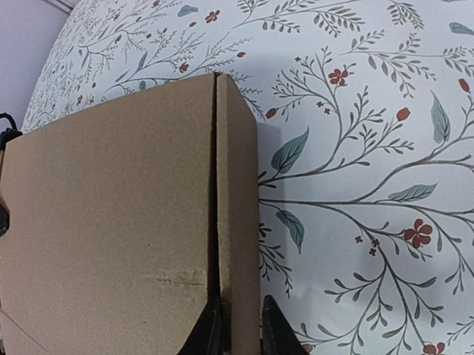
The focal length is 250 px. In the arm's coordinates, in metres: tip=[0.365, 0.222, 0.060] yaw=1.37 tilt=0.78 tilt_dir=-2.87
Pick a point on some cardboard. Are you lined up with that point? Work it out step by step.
Cardboard: at (130, 195)
Where the gripper would land if lowered vertically: (246, 302)
Error right in the image: about -0.057 m
Error up in the image: about 0.050 m
Image right, in the arm's axes = (cos(yaw), sin(yaw)) = (cos(1.37), sin(1.37)) = (0.199, 0.980)
Image up, in the arm's axes = (-sin(yaw), cos(yaw)) = (-0.980, 0.199)
Move = error right * image right + error up * image up = -0.057 * (0.199, 0.980) + 0.050 * (-0.980, 0.199) = (-0.060, -0.046) m
New position = tip + move = (0.365, 0.222) + (-0.060, -0.046) = (0.305, 0.176) m
Distance to move = sqrt((-0.060)^2 + (-0.046)^2) = 0.076 m
Lined up (within 0.02 m)? 0.076 >= 0.02, so no
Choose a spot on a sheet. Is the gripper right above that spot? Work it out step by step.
Sheet: at (356, 86)
Where the gripper would land if lowered vertically: (246, 302)
Error right in the image: about 0.060 m
Error up in the image: about 0.114 m
Image right, in the arm's axes = (cos(yaw), sin(yaw)) = (cos(1.37), sin(1.37)) = (0.199, 0.980)
Image up, in the arm's axes = (-sin(yaw), cos(yaw)) = (-0.980, 0.199)
Move = error right * image right + error up * image up = 0.060 * (0.199, 0.980) + 0.114 * (-0.980, 0.199) = (-0.100, 0.081) m
New position = tip + move = (0.365, 0.222) + (-0.100, 0.081) = (0.265, 0.303) m
Distance to move = sqrt((-0.100)^2 + 0.081^2) = 0.129 m
Lined up (within 0.02 m)? 0.129 >= 0.02, so no
